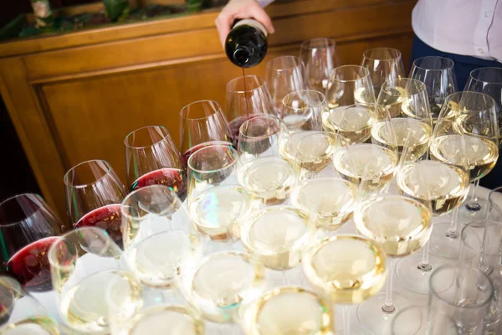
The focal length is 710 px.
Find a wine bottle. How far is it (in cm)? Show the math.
Pixel: (246, 43)
Edges: (241, 67), (252, 19)
Size in pixels = √((252 − 241)² + (67 − 19)²) = 49 px
True size ≈ 7.9 cm
Distance = focal length × true size / size in pixels = 710 × 7.9 / 49 = 114.5 cm
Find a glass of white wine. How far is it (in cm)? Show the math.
Pixel: (463, 152)
Edges: (445, 257), (473, 93)
Size in pixels = √((473 − 445)² + (257 − 93)²) = 166 px
True size ≈ 21.0 cm
Distance = focal length × true size / size in pixels = 710 × 21.0 / 166 = 89.8 cm
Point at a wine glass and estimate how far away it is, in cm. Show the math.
Pixel: (394, 239)
Edges: (384, 332), (392, 182)
Size in pixels = √((392 − 384)² + (332 − 182)²) = 150 px
True size ≈ 16.6 cm
Distance = focal length × true size / size in pixels = 710 × 16.6 / 150 = 78.6 cm
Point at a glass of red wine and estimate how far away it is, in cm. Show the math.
Pixel: (95, 197)
Edges: (81, 162), (120, 246)
Size in pixels = √((120 − 81)² + (246 − 162)²) = 93 px
True size ≈ 11.7 cm
Distance = focal length × true size / size in pixels = 710 × 11.7 / 93 = 89.3 cm
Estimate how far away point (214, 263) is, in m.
0.753
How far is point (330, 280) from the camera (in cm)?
72.2
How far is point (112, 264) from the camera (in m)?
0.757
